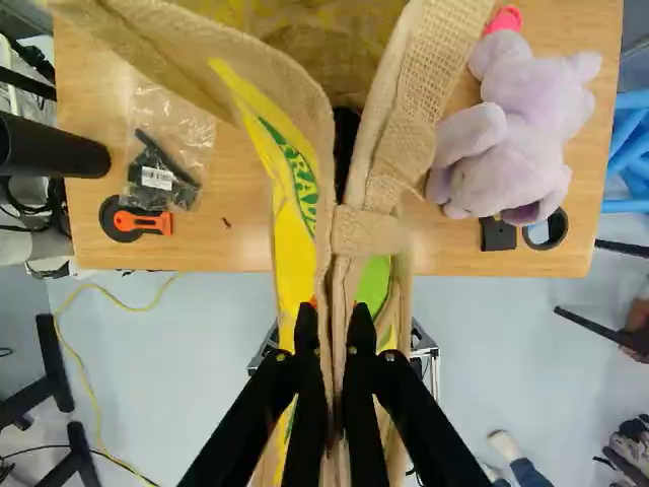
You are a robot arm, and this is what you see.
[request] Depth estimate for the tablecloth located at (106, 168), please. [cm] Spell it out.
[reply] Not found
[request] What's the range from the camera to the point at (115, 82)? [cm] Spell it out.
[reply] Forty-three centimetres
[request] Which lies at the greater depth: the tabletop located at (238, 237) or the point at (140, 367)?
[reply] The point at (140, 367)
